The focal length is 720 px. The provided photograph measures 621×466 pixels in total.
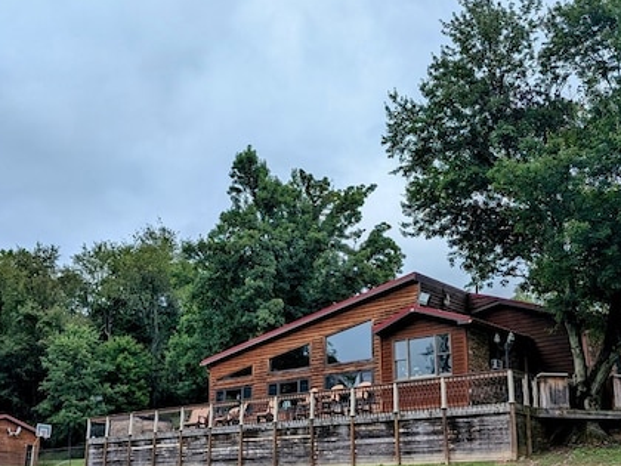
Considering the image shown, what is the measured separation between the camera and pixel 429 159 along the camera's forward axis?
23142 mm

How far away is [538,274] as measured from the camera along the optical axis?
18.1m

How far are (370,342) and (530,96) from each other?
28.9 ft

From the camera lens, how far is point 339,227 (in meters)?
41.5

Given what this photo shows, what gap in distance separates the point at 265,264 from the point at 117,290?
21568 mm

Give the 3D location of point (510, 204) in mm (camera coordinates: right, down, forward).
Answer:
(5684, -779, 20752)

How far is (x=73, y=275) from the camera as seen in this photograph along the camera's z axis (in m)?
58.7

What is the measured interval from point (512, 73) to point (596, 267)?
24.5 ft

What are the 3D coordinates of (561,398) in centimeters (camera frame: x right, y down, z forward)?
(607, 402, 1744)

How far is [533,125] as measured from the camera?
21252 millimetres

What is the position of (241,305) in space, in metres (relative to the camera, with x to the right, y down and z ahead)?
(-3.54, 3.74, 36.70)

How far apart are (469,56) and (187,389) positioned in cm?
3036

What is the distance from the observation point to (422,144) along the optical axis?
23.1 m

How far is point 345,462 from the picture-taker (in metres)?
17.5

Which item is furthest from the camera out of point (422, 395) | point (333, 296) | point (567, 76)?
point (333, 296)

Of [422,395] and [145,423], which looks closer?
[422,395]

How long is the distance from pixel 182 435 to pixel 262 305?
14604mm

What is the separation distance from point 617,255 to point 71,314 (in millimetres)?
47617

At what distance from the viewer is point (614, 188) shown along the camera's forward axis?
661 inches

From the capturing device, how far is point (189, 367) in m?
43.2

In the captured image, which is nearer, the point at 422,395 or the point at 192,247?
the point at 422,395

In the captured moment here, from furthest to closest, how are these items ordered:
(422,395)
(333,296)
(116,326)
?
(116,326) > (333,296) > (422,395)

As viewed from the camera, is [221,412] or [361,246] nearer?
[221,412]
